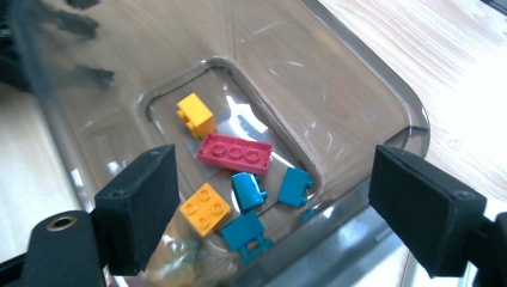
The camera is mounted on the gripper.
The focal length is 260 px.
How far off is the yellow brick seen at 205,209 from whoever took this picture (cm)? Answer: The depth is 21.2 centimeters.
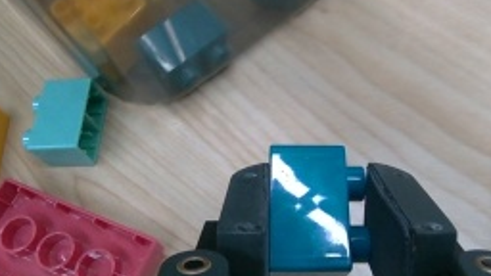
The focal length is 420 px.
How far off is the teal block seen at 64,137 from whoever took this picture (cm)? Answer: The depth is 15.2 centimeters.
